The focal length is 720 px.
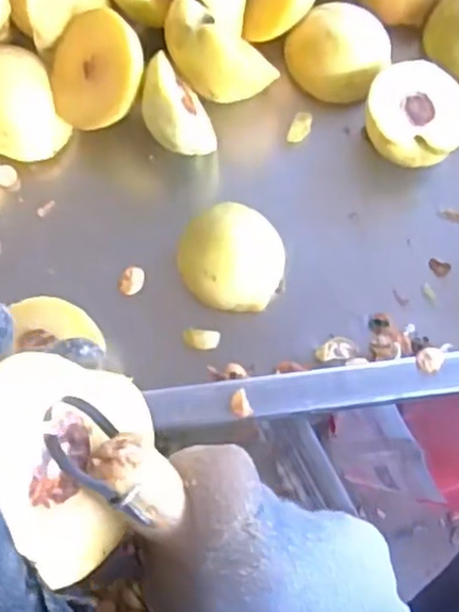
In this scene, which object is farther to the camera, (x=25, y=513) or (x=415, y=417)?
(x=415, y=417)

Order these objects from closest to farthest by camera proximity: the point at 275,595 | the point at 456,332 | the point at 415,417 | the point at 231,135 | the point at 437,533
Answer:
the point at 275,595 < the point at 456,332 < the point at 231,135 < the point at 415,417 < the point at 437,533

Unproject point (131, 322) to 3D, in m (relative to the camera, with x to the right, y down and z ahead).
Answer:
(-0.060, 0.011, 0.453)

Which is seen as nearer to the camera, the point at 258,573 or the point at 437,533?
the point at 258,573

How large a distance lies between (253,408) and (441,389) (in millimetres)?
101

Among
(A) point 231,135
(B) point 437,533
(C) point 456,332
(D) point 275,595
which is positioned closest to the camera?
(D) point 275,595

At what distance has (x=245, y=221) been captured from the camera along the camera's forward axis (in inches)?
17.18

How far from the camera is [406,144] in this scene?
0.442 meters

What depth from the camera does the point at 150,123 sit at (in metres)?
0.440

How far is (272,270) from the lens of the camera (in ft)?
1.452

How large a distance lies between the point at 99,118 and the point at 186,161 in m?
0.061

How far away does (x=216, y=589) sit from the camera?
0.676ft

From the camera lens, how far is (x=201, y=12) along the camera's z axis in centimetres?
43.6

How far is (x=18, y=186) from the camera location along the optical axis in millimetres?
480

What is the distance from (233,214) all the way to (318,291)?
70 millimetres

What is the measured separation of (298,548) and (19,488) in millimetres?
85

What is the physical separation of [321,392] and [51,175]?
0.231 meters

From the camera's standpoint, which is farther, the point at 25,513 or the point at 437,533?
the point at 437,533

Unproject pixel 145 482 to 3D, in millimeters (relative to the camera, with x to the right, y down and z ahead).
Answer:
(-25, 53, 213)

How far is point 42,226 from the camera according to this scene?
452 millimetres

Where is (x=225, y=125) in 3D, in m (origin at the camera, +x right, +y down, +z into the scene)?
(-0.002, -0.117, 0.492)

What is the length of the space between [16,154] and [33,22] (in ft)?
0.247

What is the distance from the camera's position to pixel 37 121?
0.464 meters
